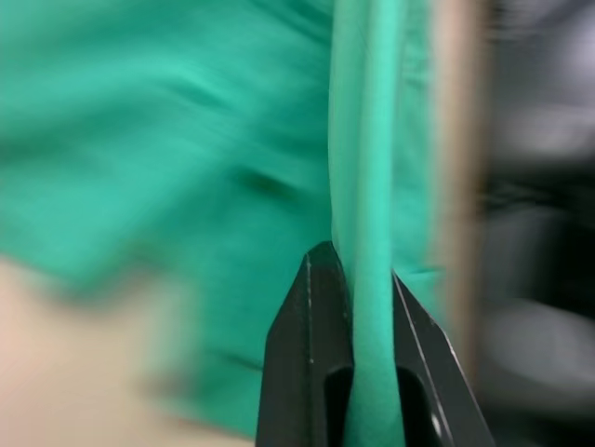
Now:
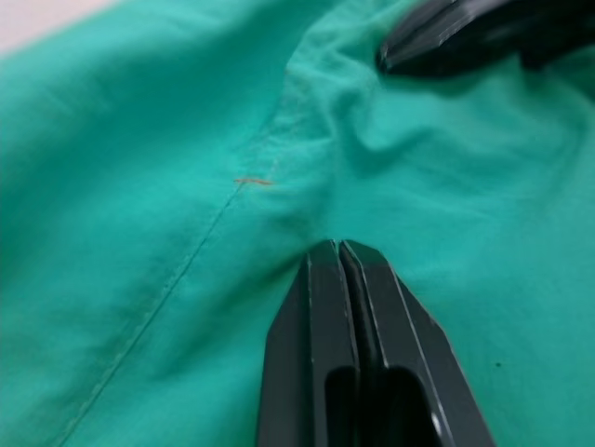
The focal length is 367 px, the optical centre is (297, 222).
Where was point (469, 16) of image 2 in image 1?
out of view
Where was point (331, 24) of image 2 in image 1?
out of view
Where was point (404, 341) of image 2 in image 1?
on the gripper
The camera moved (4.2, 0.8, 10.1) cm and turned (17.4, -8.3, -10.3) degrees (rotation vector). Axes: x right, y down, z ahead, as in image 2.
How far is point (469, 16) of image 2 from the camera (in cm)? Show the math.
In image 1: out of view, so can't triangulate
Depth by eye ≈ 11.8 cm
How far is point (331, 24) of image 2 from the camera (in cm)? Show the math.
In image 1: out of view, so can't triangulate
Depth by eye ≈ 12.3 cm
